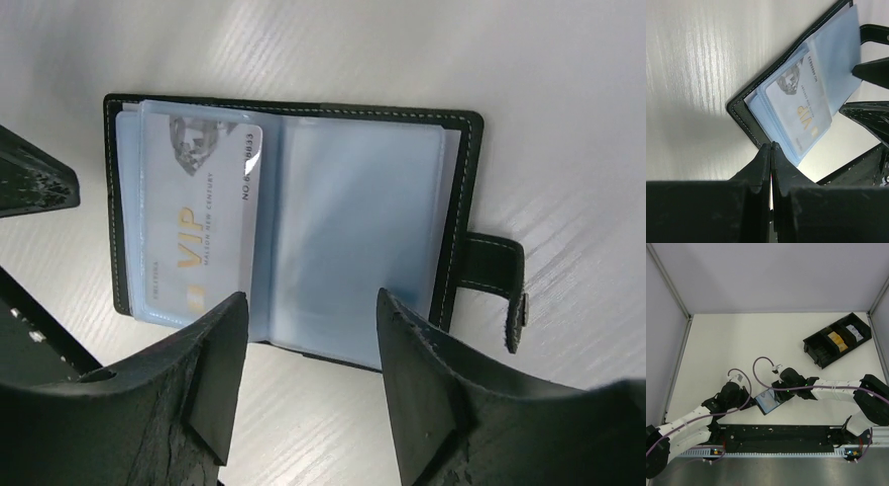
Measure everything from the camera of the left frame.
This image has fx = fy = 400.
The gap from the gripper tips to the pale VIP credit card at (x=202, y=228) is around 5.7 centimetres.
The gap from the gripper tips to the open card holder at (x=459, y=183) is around 6.8 centimetres.
